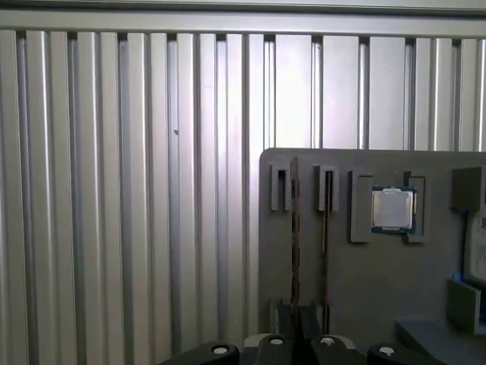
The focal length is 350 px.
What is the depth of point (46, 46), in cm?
27.4
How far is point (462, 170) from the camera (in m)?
0.268
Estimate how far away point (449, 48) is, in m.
0.285
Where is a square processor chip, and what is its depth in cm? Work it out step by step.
Pixel: (394, 203)
Edges: (394, 187), (394, 233)
Size in the image = 233 - 187 = 46 px
Real size ~ 3.6 cm
Distance = focal length * real size / size in the image = 350 * 3.6 / 46 = 27.4 cm
